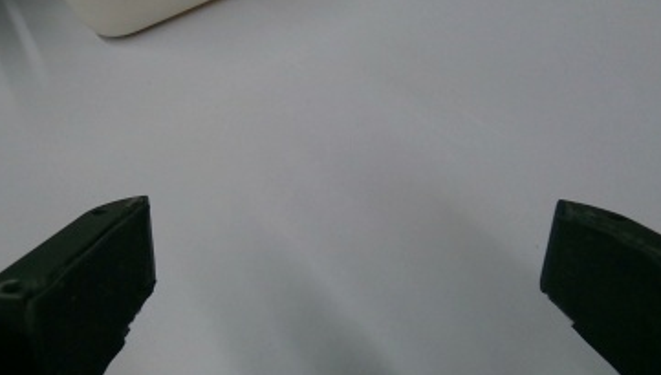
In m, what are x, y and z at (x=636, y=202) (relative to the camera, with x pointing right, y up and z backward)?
(0.139, -0.007, -0.189)

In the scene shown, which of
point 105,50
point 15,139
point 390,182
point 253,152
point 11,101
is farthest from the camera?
point 105,50

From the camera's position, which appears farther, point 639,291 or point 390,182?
point 390,182

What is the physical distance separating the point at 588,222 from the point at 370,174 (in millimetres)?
134

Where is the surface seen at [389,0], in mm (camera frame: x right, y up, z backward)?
(47, 152, -322)

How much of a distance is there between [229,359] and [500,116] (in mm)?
190

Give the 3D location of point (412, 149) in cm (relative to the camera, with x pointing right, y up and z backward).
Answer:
(4.5, 2.1, -22.0)

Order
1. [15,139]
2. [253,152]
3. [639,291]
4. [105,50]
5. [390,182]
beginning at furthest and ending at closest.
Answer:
[105,50] → [15,139] → [253,152] → [390,182] → [639,291]

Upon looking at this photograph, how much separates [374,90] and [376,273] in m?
0.13

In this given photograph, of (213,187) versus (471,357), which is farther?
(213,187)

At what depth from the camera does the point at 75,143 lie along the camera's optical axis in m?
0.24

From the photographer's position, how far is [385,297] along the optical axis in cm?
17.0

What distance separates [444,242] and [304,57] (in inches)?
6.62

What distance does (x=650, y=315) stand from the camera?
73 millimetres

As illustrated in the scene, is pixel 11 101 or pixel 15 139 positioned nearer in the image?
pixel 15 139

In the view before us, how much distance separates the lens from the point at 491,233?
184 mm

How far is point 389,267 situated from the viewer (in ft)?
0.58

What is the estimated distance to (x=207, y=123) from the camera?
24.5cm

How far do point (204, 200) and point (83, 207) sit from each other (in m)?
0.07

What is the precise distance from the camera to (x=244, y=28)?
1.024ft

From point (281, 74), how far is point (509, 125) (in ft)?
0.48

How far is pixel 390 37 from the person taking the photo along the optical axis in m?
0.29

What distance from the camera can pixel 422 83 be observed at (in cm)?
25.4
